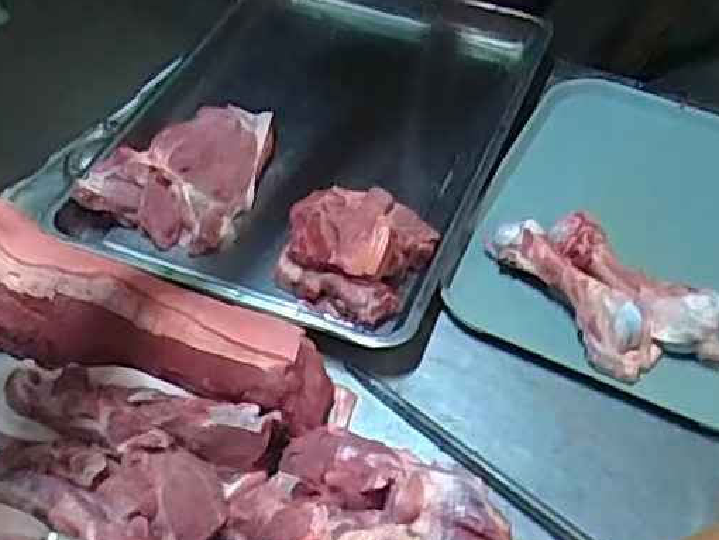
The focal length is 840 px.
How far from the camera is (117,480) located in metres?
0.64

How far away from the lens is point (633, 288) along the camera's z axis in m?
0.81

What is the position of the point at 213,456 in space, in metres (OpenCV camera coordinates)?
(-0.119, 0.151, 0.672)

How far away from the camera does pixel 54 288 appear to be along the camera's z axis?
0.73m

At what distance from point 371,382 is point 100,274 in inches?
10.29

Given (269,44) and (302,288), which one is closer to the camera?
(302,288)

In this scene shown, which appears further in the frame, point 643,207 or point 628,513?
point 643,207

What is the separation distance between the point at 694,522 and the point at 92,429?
0.49m

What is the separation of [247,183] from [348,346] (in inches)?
8.90

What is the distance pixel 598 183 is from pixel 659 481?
0.44 metres

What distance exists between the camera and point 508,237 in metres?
0.84

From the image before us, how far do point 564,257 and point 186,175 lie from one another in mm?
386

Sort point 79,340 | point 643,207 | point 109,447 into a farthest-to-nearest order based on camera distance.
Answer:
point 643,207, point 79,340, point 109,447

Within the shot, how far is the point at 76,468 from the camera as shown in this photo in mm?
640

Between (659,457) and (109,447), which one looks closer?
(109,447)

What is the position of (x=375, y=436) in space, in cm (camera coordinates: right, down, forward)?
(1.4, 14.8, 74.4)

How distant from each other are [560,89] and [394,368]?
1.526 ft

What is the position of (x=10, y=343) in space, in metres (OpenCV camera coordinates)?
(-0.315, 0.066, 0.746)

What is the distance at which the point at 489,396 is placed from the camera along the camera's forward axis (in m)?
0.77

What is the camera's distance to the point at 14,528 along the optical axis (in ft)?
1.97

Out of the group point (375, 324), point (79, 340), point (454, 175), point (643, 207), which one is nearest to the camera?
point (79, 340)

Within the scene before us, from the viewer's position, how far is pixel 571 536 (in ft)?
2.24

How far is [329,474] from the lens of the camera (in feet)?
2.17
